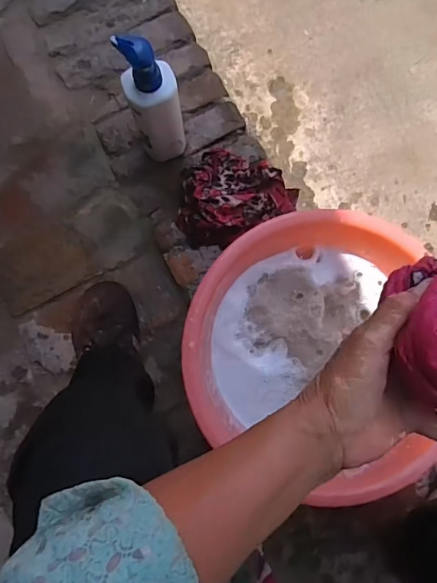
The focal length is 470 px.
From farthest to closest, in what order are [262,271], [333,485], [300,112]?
[300,112], [262,271], [333,485]

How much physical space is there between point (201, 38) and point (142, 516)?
2.776 feet

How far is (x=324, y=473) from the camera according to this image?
0.281 metres

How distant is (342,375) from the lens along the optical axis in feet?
0.902

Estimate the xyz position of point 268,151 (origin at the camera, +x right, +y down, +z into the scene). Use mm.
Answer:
(91, -254, 845)

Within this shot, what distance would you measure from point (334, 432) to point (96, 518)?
0.140 metres

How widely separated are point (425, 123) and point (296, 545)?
2.505 feet

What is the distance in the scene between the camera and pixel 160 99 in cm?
58.6

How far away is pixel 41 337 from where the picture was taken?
28.82 inches

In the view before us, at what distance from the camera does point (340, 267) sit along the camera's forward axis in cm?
68.8

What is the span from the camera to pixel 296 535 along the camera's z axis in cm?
70.6

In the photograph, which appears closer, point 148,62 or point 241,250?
point 148,62

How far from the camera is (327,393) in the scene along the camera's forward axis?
0.276 metres

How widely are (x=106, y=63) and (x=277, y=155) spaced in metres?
0.327

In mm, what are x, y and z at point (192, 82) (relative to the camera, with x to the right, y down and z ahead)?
(-43, -347, 773)

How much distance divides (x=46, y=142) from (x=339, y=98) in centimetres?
52.7

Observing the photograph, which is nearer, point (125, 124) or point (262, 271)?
point (262, 271)

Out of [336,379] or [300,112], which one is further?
[300,112]

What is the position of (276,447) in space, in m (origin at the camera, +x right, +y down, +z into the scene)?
(0.034, 0.090, 0.272)

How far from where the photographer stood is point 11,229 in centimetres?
76.0

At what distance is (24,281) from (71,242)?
3.66 inches

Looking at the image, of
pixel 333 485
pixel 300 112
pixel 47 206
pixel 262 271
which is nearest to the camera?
pixel 333 485

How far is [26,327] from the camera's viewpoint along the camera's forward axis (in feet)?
2.405
